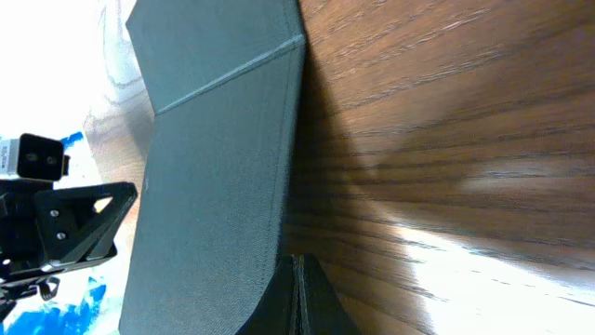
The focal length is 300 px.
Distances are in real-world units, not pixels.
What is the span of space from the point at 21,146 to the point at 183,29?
0.222 metres

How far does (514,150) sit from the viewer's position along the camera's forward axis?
0.067 m

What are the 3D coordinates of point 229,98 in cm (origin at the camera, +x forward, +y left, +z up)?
(14.1, 3.1, 3.2)

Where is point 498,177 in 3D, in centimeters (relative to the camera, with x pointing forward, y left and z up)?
(7.1, -4.9, -0.3)

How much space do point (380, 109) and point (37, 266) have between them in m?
0.302

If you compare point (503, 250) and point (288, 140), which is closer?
point (503, 250)

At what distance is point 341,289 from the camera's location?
0.134 metres

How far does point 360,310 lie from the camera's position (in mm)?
128

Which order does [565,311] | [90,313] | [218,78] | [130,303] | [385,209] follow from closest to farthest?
[565,311] → [385,209] → [218,78] → [130,303] → [90,313]

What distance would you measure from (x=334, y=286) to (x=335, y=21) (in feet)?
0.357

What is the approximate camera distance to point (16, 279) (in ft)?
0.772

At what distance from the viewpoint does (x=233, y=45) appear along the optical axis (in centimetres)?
13.3

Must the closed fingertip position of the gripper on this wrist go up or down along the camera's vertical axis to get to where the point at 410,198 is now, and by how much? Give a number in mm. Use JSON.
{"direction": "up", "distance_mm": 25}

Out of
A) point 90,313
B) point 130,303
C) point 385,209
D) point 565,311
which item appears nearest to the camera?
point 565,311

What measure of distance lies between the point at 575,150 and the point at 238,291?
106 millimetres

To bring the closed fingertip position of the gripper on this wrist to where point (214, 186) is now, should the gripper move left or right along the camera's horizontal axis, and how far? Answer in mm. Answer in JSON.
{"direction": "left", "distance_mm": 38}

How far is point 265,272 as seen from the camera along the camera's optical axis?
0.102m

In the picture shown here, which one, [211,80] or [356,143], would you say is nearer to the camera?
[356,143]

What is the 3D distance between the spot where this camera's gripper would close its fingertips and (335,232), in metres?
0.035

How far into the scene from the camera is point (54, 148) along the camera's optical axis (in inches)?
11.80

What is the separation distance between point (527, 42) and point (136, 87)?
30.7cm

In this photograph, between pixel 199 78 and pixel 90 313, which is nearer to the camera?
pixel 199 78

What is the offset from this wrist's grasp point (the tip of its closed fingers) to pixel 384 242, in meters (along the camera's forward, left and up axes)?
(0.011, -0.032, 0.008)

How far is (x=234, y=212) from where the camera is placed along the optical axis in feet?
0.405

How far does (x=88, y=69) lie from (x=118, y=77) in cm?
18.5

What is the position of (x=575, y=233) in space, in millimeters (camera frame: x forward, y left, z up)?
(63, -59, -14)

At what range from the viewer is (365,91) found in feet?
0.304
